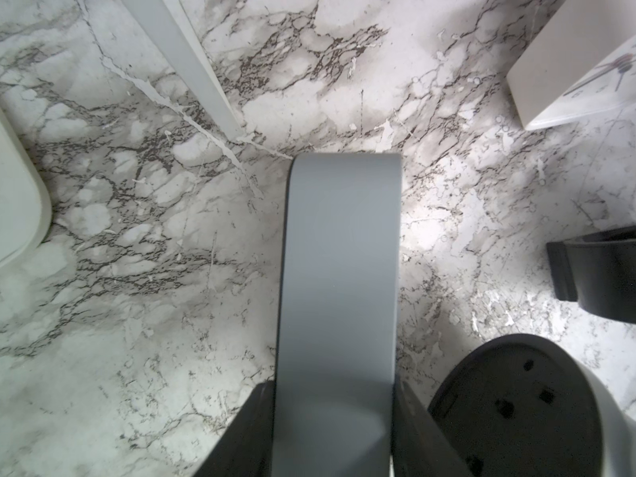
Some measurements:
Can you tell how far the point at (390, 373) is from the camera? ~8.2 cm
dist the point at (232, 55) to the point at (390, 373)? ~21.7 cm
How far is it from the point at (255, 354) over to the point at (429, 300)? ~12.9 cm
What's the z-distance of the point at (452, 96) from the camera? ~19.7 cm
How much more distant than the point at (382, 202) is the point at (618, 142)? ~11.0 cm
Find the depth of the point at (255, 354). ~18.7 cm
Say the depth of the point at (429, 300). ~18.9 cm
